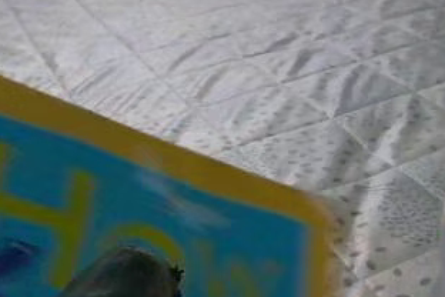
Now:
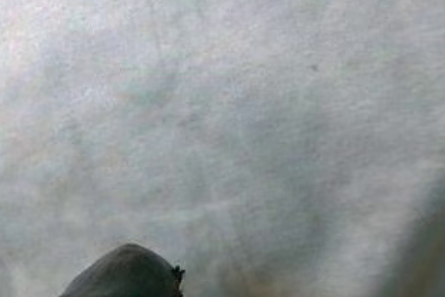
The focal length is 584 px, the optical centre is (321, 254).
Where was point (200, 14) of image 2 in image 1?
out of view
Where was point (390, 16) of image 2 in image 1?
out of view
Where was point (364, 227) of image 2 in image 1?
out of view
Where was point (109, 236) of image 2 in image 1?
out of view
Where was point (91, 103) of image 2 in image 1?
out of view
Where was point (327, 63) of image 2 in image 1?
out of view
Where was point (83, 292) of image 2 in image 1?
on the gripper
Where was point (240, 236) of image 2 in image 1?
out of view
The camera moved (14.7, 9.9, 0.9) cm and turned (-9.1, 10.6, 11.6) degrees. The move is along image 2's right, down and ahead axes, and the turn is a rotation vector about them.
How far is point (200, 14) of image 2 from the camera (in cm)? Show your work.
Same point in image 1: out of view, so can't triangulate
Depth ≈ 10.8 cm
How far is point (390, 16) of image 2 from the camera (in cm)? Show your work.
Same point in image 1: out of view, so can't triangulate
Depth ≈ 9.8 cm
